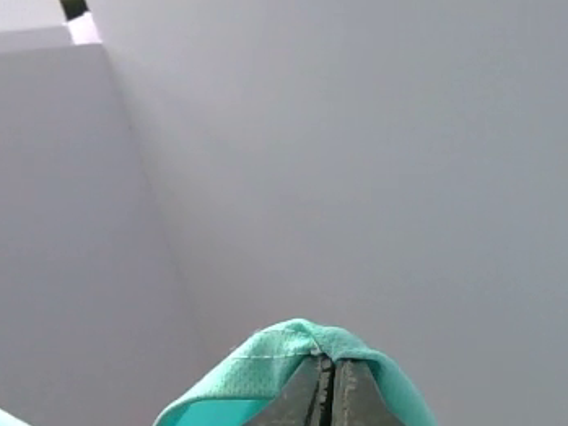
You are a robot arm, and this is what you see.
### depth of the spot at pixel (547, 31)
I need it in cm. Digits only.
66.7

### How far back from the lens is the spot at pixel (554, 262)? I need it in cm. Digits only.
73.1

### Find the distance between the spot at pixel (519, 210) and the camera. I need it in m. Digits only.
0.739

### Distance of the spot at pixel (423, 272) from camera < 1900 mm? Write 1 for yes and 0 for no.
1

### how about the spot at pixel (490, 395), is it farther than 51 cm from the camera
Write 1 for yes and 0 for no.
1

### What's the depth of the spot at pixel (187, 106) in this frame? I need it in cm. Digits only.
102.7

